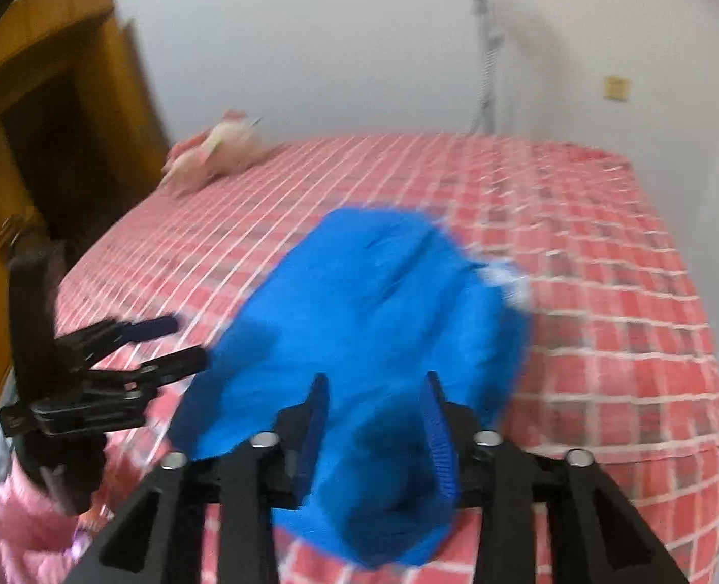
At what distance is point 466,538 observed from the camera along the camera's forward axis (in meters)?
0.168

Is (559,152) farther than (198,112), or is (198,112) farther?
(198,112)

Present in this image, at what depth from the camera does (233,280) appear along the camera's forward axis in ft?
1.417

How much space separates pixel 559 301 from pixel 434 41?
3.351 feet

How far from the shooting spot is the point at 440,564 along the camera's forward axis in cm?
15.7

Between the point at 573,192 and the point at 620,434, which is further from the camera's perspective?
the point at 573,192

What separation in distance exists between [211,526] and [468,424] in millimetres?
254

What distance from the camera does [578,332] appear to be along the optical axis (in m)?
0.265

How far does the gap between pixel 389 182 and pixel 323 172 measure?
0.174 meters

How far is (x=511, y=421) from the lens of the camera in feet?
0.740

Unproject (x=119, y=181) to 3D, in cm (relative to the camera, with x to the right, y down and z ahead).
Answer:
(-193.4, -89.2, 183.6)

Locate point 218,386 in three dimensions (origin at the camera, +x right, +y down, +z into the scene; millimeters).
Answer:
(-108, 71, 214)

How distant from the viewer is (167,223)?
0.664 meters

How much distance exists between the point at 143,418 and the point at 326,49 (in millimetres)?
1323

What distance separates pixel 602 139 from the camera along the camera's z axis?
0.777 m

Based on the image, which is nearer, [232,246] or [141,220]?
[232,246]

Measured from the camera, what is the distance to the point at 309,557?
0.175 metres
